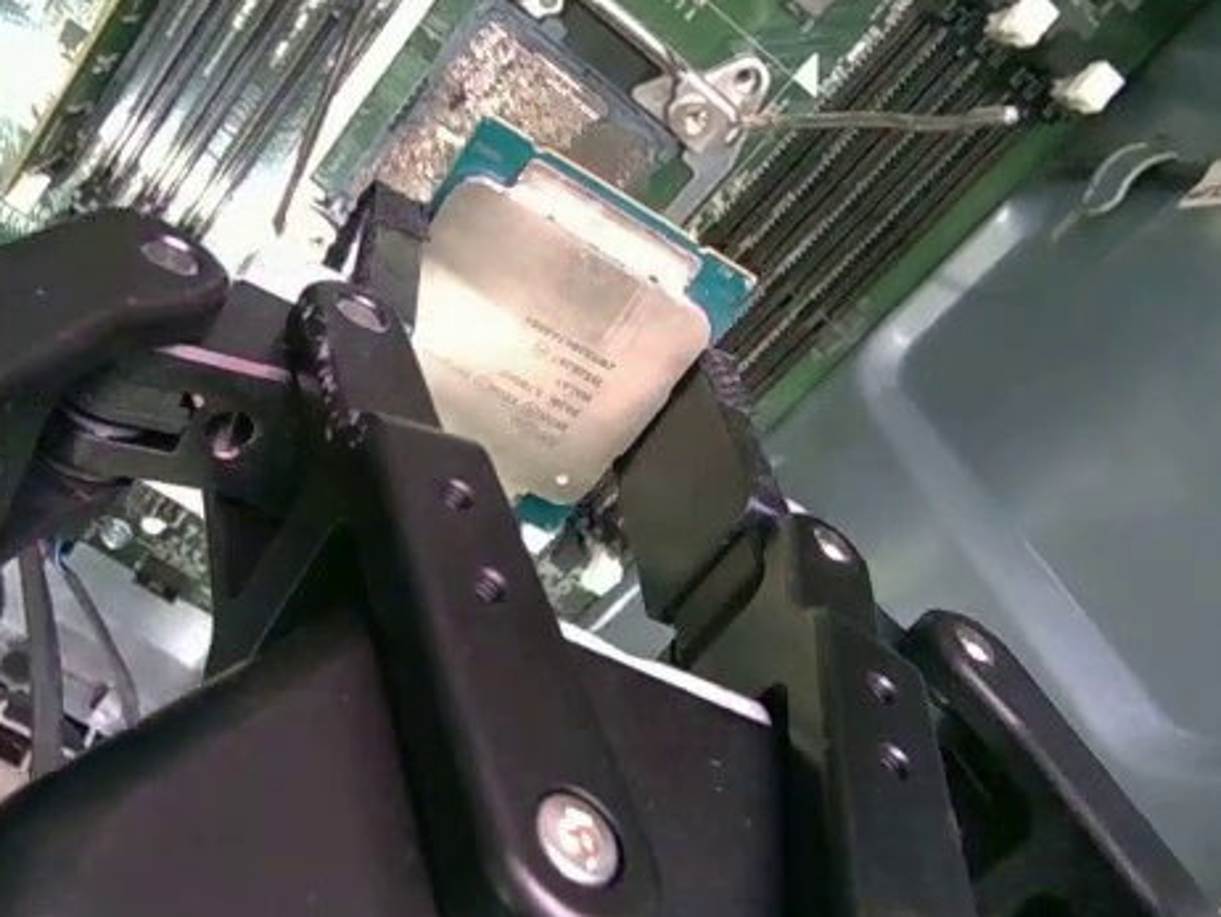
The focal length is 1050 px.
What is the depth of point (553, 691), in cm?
7.4
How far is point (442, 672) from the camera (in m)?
0.07
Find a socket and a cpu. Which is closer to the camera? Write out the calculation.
Socket: at (543, 101), depth ~ 21.8 cm
Cpu: at (572, 326), depth ~ 14.9 cm
Depths: 14.9 < 21.8
Closer: cpu
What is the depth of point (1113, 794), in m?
0.10
